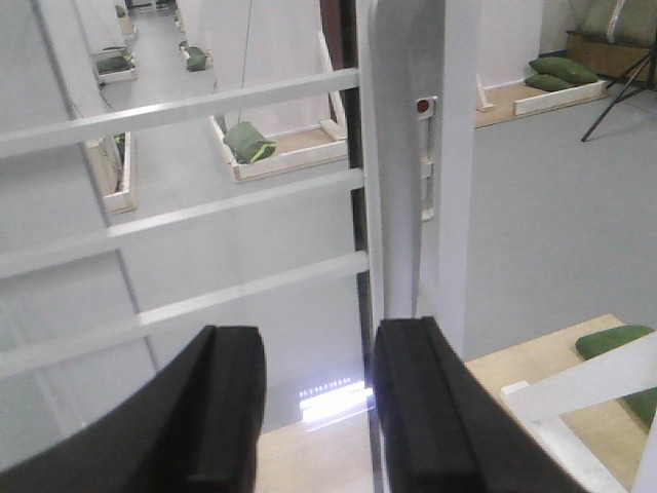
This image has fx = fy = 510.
### I'd like the distance from the camera to the spot at (527, 187). (Unit: m)
Approximately 2.13 m.

### What is the distance between the camera and the spot at (393, 335)? (Unit: m)
Approximately 0.11 m.

### Which one is farther, camera-wise: the spot at (114, 311) or the spot at (606, 275)?
The spot at (606, 275).

